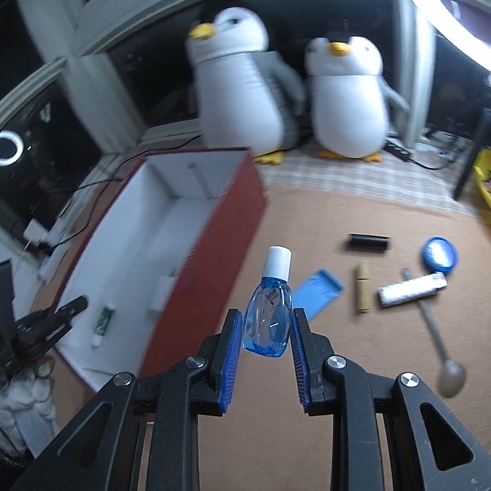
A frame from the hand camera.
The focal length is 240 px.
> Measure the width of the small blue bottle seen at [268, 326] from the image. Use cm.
2.2 centimetres or so.
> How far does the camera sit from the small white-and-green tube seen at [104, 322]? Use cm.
The small white-and-green tube seen at [104, 322] sits about 28.9 centimetres away.
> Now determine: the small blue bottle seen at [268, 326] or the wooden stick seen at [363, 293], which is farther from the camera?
The wooden stick, I'd say.
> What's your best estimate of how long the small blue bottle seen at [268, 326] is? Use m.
I'd put the small blue bottle seen at [268, 326] at 0.060 metres.
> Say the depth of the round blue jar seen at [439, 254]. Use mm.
I'd say 242 millimetres.
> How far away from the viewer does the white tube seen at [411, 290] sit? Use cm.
23.0 centimetres, roughly.
